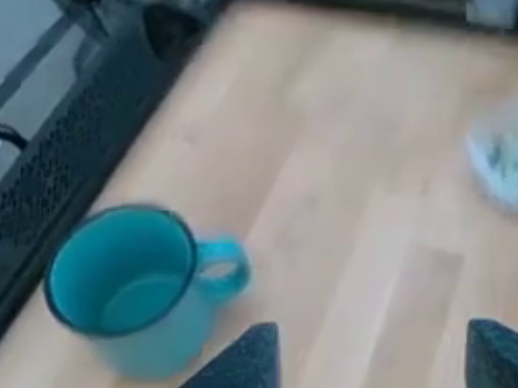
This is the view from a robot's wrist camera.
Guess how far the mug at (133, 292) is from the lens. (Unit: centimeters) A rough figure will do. Around 54 cm.
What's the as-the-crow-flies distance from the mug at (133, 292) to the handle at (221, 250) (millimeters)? Approximately 91 mm.
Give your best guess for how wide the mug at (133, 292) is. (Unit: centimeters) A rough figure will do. About 13 cm, judging by the image.
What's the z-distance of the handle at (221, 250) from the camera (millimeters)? The handle at (221, 250) sits about 505 mm away.
